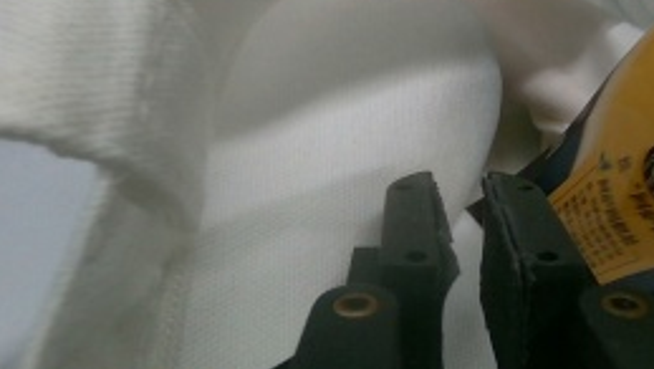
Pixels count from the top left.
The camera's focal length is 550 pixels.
When the point at column 372, row 193 and the point at column 438, row 284 are compared by camera distance, the farther is the point at column 372, row 193.
The scene depth at the point at column 544, row 205 is 3.5 inches.
The camera's distance to the point at column 420, row 259 comes out to 3.1 inches.
The z-distance from the camera to the point at column 617, row 256 is 3.7 inches.
In camera coordinates, the point at column 513, row 135 has a depth of 6.8 inches.
